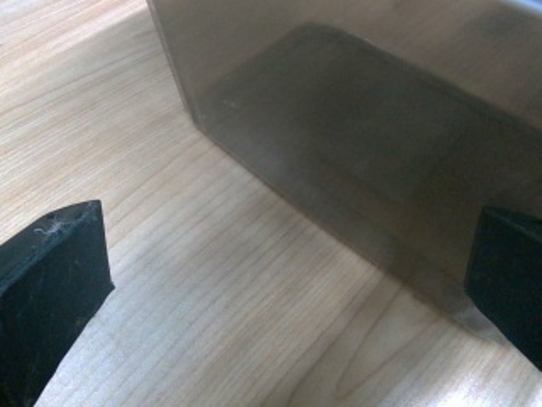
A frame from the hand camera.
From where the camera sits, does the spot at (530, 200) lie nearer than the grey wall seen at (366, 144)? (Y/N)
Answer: Y
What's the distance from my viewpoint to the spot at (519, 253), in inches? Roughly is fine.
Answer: around 3 inches
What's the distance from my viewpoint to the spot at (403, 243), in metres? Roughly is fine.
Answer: around 0.14 metres
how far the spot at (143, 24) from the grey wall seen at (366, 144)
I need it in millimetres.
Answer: around 208 millimetres
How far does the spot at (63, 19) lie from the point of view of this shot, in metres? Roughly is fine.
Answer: around 0.24 metres
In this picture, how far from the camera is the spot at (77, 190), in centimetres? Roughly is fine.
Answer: around 17 centimetres
